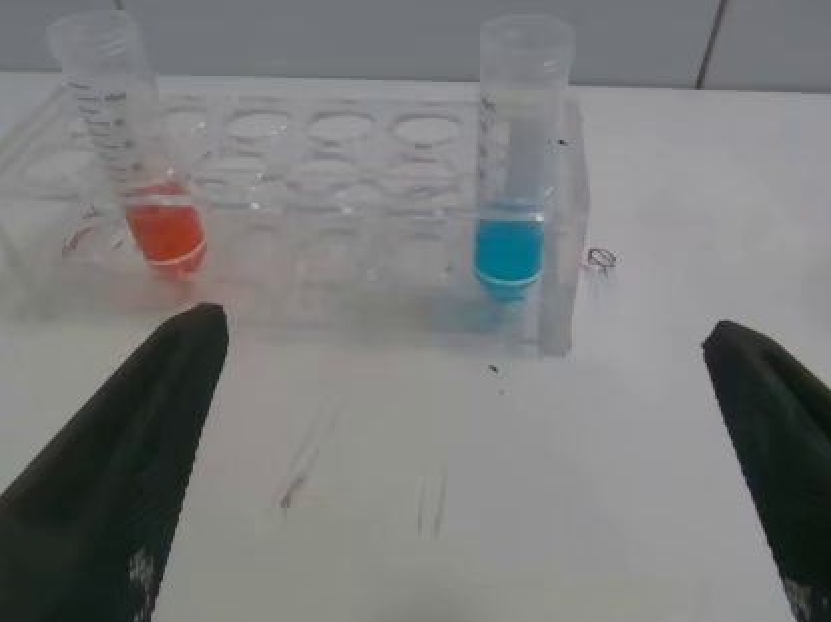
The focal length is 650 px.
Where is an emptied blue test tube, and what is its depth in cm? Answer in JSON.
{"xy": [524, 41], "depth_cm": 21.0}
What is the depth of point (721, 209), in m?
0.348
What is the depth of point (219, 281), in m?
0.313
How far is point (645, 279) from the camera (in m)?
0.312
